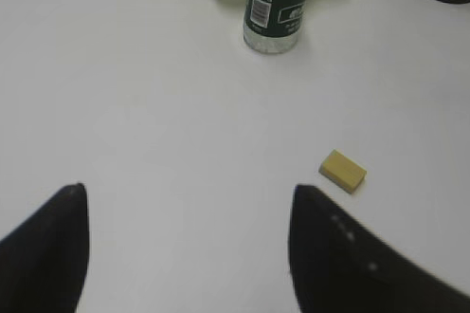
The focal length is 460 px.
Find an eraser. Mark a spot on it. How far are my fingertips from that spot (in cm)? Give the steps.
Where the fingertips would meet: at (187, 231), depth: about 12.0 cm
Eraser: at (338, 167), depth: about 38.2 cm
Forward = object depth - fingertip depth = 38.2 - 12.0 = 26.2 cm
Right of the fingertips: about 12.9 cm
Down from the fingertips: about 2.5 cm
Total distance = sqrt(forward^2 + right^2 + down^2) = sqrt(26.2^2 + 12.9^2 + 2.5^2) = 29.3 cm
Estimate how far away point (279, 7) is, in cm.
43.8
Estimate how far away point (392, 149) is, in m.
0.405
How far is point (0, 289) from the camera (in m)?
0.073
